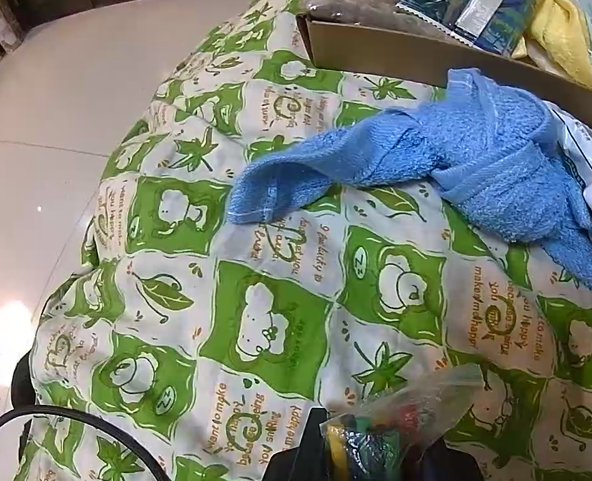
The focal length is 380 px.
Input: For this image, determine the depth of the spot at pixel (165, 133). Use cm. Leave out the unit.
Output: 19.4
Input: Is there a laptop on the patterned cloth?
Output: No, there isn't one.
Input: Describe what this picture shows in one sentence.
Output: A twisted blue towel lies on a green and white cloth with cartoon animals and leaves, near a cardboard box of items, while the gripper holds a clear plastic bag with colourful contents at the bottom.
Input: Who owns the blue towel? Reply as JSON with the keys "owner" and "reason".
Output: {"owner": null, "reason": "The photo doesn't show who the towel belongs to."}
